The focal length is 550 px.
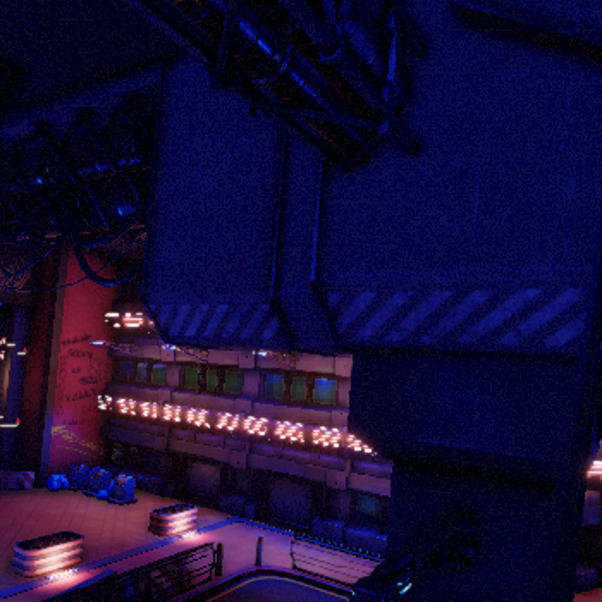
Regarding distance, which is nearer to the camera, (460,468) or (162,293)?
(460,468)

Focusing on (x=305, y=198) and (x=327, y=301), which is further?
(x=305, y=198)

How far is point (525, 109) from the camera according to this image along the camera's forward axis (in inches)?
234

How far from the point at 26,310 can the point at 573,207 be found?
28407mm

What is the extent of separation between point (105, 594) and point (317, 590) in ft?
24.5

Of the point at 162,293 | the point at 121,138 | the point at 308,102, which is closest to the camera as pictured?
the point at 308,102

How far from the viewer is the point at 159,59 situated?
34.7 feet

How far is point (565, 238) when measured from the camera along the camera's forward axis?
558 centimetres

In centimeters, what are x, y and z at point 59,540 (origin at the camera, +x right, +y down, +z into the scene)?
(-801, 796, 1686)

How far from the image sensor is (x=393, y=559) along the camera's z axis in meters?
4.49

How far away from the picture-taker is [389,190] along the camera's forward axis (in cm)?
649

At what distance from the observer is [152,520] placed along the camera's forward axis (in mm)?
21007

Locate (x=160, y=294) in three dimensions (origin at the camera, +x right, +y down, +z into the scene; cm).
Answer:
(-259, -8, 986)

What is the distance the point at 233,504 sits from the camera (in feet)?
81.8

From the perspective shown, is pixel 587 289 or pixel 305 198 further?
pixel 305 198

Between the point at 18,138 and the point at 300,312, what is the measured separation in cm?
1025

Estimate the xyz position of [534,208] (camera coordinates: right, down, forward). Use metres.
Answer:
(2.23, -0.86, 5.75)

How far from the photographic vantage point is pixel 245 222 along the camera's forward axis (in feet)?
30.1

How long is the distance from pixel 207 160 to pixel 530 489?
710 centimetres

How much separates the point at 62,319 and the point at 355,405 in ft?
80.0

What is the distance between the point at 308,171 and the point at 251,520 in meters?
20.8

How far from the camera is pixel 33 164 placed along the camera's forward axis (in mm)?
14057

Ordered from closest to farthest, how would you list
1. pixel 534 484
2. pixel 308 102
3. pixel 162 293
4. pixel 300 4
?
pixel 300 4, pixel 308 102, pixel 534 484, pixel 162 293
